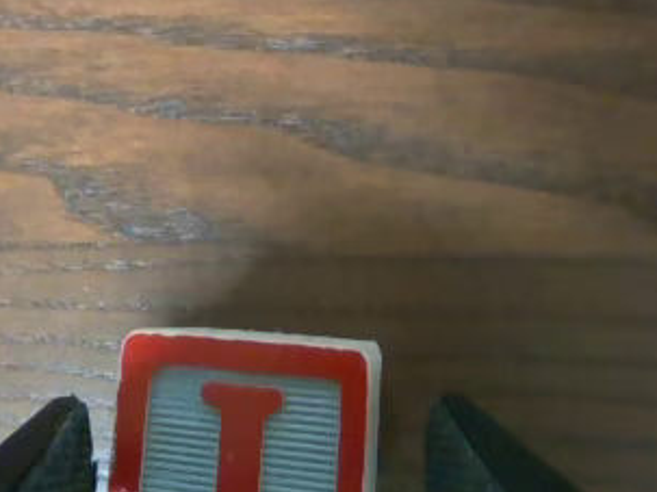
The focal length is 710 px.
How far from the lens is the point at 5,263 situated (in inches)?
4.66

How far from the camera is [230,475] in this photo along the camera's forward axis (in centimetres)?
8.0

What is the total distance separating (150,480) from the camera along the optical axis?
0.081m

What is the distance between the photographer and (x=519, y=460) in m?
0.078

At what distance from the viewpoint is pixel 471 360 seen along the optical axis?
0.109m

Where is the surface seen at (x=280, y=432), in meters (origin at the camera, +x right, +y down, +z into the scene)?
(-0.006, 0.021, 0.080)

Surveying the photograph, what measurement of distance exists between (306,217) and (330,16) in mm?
35

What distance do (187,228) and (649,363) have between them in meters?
0.072

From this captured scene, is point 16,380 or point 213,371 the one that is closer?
point 213,371

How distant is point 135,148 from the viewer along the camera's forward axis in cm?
11.8

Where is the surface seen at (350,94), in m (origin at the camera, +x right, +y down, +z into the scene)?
(0.003, -0.025, 0.116)

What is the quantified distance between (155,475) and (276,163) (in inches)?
2.12

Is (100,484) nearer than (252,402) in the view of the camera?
No

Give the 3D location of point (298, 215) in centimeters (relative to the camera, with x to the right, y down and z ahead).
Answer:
(-0.5, -0.5, 11.4)

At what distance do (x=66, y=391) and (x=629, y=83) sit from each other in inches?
4.02

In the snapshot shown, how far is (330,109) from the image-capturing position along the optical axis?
116 millimetres

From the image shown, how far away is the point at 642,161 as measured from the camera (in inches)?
4.32

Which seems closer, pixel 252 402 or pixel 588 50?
pixel 252 402

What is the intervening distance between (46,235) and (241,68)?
4.5cm

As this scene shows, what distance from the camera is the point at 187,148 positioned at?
11.7 cm
